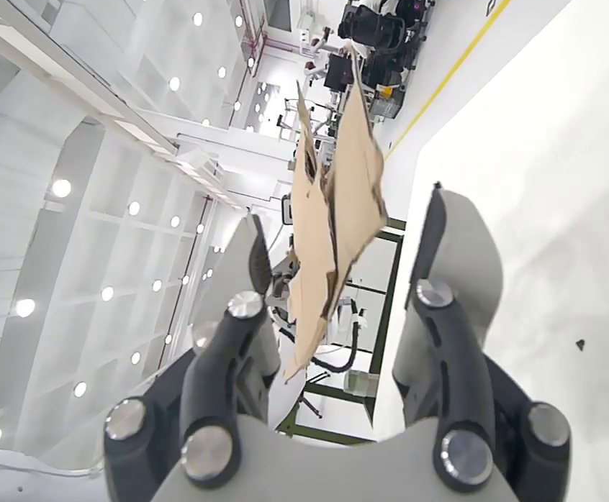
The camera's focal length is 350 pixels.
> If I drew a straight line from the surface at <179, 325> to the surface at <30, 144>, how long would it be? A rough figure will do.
They're about 14 ft apart.
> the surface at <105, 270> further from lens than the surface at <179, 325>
No
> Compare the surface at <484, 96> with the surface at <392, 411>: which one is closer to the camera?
The surface at <484, 96> is closest.
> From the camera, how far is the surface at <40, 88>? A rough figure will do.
The depth is 13 ft.
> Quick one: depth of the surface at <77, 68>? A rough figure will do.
That's 12 ft.
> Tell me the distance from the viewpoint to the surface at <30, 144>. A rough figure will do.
Its depth is about 13 ft.
